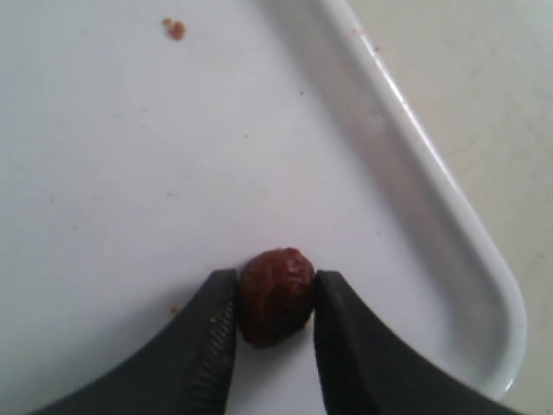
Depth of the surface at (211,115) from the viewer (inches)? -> 4.9 inches
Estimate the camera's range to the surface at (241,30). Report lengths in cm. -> 12.5 centimetres
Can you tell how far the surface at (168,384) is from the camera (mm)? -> 65 millimetres
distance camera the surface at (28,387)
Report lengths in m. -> 0.122 metres
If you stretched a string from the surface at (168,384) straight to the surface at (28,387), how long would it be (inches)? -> 3.3 inches
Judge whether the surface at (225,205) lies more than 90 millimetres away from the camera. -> yes
